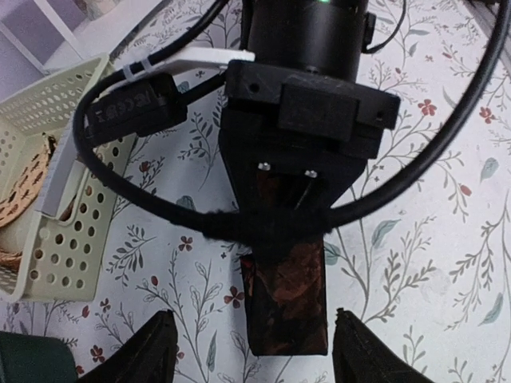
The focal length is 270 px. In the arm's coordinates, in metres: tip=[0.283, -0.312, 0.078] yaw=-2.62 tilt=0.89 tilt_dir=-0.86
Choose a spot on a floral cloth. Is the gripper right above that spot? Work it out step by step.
Floral cloth: at (419, 269)
Going straight down, the gripper lands at: (274, 318)
Offset right in the image ≈ 0.093 m
Offset up in the image ≈ 0.021 m
Image right, in the arm's axes = (cos(yaw), sin(yaw)) = (cos(-2.62), sin(-2.62)) = (-0.867, -0.498)
Image up, in the arm's axes = (-sin(yaw), cos(yaw)) = (0.498, -0.867)
Move = offset right · image right + offset up · image up = 0.093 · (-0.867, -0.498) + 0.021 · (0.498, -0.867) = (-0.070, -0.065) m
New position = tip + move = (0.283, -0.312) + (-0.070, -0.065) = (0.213, -0.377) m
Length of the move = √((-0.070)² + (-0.065)²) = 0.096 m
Lined up (within 0.02 m)? 0.096 ≥ 0.02, so no
